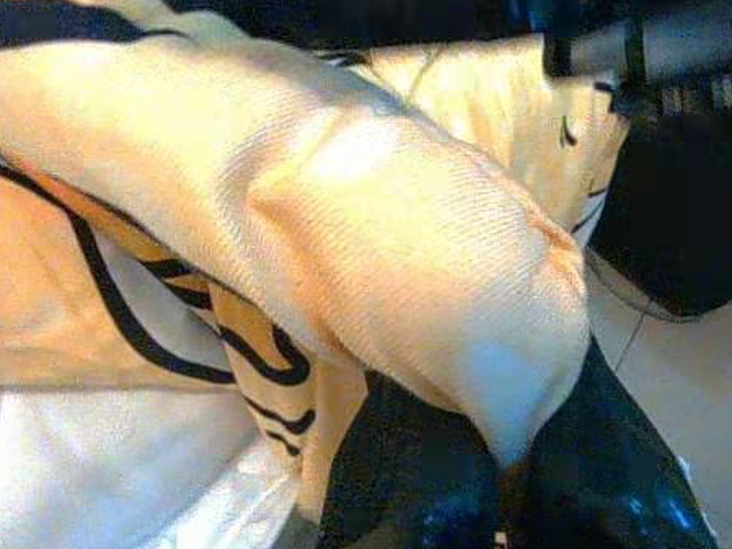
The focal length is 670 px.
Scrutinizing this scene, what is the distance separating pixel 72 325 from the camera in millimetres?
206

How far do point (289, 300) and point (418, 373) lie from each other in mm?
16

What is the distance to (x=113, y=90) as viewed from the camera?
85 mm

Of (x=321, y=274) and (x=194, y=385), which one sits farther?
(x=194, y=385)

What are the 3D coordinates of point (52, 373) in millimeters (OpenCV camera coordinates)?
(-95, 30, 210)

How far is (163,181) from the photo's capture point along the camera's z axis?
7.5cm

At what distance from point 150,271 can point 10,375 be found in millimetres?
49

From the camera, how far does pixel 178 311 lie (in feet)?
0.73

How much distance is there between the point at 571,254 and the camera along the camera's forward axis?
2.71 inches

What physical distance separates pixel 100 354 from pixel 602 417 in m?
0.18

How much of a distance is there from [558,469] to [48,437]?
0.20 m

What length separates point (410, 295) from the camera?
60mm

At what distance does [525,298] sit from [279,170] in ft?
0.09

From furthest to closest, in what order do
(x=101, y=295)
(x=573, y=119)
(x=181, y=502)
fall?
(x=573, y=119) > (x=181, y=502) > (x=101, y=295)

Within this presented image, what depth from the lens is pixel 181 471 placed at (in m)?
0.25

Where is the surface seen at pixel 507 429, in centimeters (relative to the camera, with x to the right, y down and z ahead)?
(1.3, 1.5, 6.2)

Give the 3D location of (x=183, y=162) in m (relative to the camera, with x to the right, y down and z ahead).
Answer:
(-0.020, -0.012, 0.073)

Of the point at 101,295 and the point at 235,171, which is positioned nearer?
the point at 235,171

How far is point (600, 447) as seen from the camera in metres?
0.06

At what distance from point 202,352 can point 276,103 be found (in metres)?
0.17

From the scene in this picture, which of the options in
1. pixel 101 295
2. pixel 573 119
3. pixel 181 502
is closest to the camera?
pixel 101 295

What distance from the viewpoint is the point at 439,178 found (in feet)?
0.21
